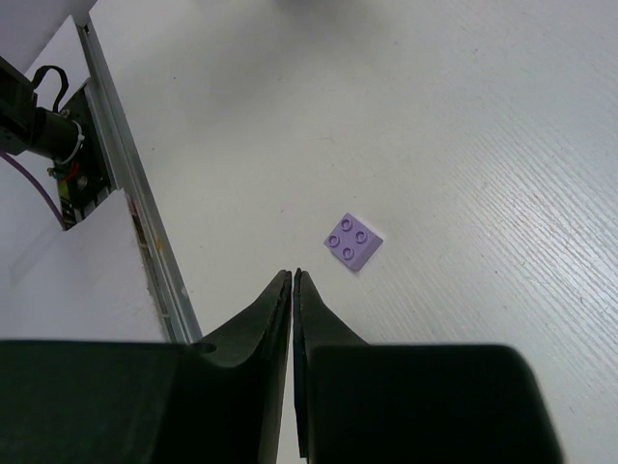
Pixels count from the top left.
### Depth estimate for point (494, 60), please. (Unit: centimetres) A rough figure will do. Spell it out.
Twenty-nine centimetres.

### Point (455, 134) is how far from the camera? (Unit: centimetres) A rough figure will do. Spell it out.
Twenty-nine centimetres.

### Is point (586, 116) at less than 10 centimetres from the camera?
Nope.

### Depth to point (356, 177), please. (Unit: centimetres) A rough figure will do. Spell it out.
Thirty-two centimetres.

### Can you tell how far point (281, 251) is from the camera? (Unit: centimetres) A rough figure will do. Spell it out.
Thirty-four centimetres.

### Which would the camera see as farther away: point (172, 317) or point (546, 78)?
Point (172, 317).

